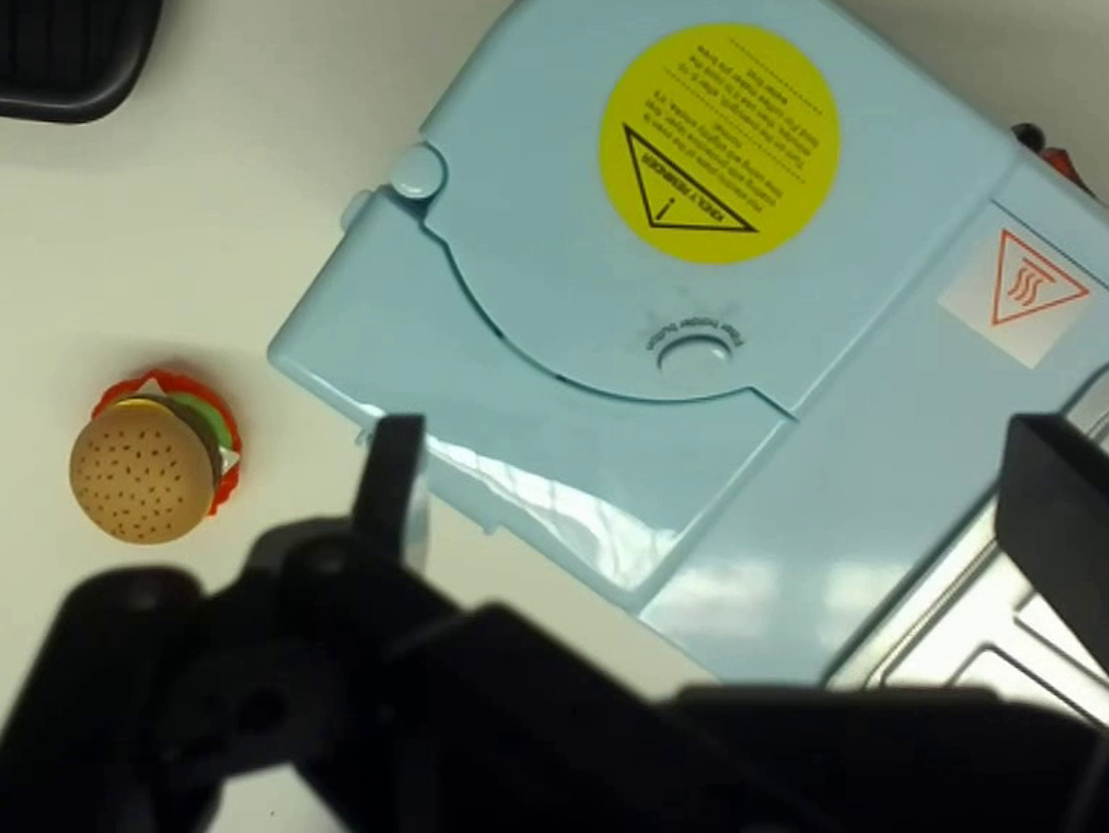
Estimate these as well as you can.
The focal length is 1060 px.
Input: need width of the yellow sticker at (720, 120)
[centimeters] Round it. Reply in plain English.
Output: The true width of the yellow sticker at (720, 120) is 7 centimeters.
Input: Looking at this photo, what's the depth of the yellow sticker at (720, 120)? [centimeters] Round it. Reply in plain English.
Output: Looking through the camera, the yellow sticker at (720, 120) is about 29 centimeters away.
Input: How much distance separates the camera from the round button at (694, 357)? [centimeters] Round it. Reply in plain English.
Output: The distance from the camera to the round button at (694, 357) is 31 centimeters.
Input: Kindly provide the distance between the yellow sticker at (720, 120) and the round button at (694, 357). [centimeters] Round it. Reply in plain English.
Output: The distance separating the yellow sticker at (720, 120) and the round button at (694, 357) is roughly 7 centimeters.
